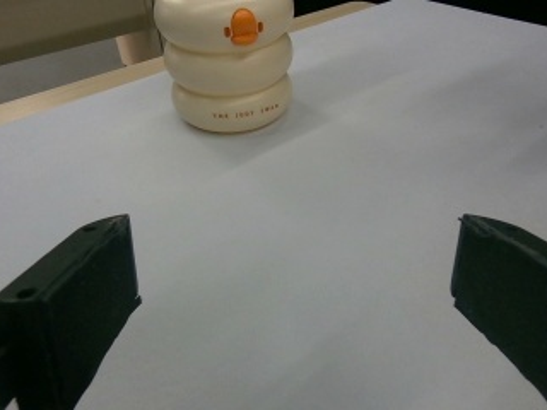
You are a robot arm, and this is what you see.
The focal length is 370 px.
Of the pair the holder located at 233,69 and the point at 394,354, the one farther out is the holder located at 233,69.
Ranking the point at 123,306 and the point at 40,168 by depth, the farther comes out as the point at 40,168.
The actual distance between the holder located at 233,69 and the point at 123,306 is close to 22 centimeters.
